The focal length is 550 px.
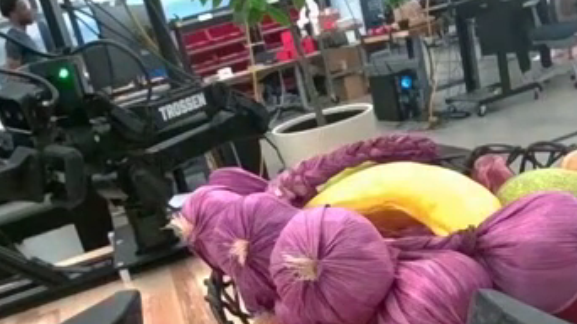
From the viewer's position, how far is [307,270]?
0.24 m

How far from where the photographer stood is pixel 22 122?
1.927 feet

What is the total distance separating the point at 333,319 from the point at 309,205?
0.14 m

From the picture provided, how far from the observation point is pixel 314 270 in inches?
9.28

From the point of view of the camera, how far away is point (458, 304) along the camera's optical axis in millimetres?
216

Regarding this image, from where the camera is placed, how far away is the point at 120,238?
0.79 metres

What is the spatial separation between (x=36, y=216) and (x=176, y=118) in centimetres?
45.1

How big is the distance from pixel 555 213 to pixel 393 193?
0.10 metres

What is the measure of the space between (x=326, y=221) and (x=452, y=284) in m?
0.06

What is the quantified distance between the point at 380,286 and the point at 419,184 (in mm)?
99

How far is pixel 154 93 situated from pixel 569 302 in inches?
25.42

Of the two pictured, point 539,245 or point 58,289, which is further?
point 58,289

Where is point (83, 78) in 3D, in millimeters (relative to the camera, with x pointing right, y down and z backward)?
(-252, -101, -667)

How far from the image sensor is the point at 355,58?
503.8 centimetres

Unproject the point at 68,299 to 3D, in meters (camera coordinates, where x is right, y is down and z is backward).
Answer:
(-0.297, 0.185, -0.703)

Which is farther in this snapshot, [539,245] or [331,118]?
[331,118]

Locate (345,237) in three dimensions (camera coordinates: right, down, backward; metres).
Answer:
(0.024, 0.032, -0.233)

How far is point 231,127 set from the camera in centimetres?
85.6

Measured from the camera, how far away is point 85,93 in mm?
667

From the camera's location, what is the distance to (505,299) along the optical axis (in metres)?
0.10
